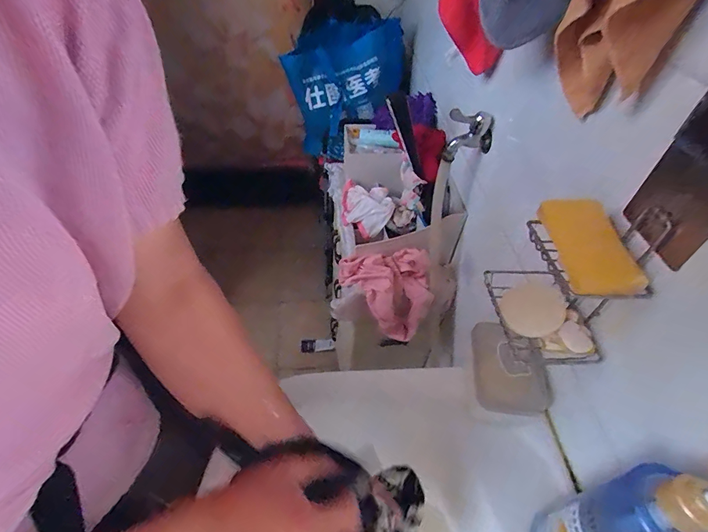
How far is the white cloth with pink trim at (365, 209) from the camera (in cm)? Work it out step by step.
Opposite edges: (363, 187), (363, 238)
Physical size ≈ 11.6 cm
Size in the image = 238 − 187 = 51 px
Focal length ≈ 390 px
Distance = focal length × physical size / size in the image = 390 × 11.6 / 51 = 88.7 cm
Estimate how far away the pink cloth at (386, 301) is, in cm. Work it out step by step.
Opposite edges: (338, 283), (429, 283)
Physical size ≈ 19.2 cm
Size in the image = 429 − 338 = 91 px
Distance = focal length × physical size / size in the image = 390 × 19.2 / 91 = 82.3 cm
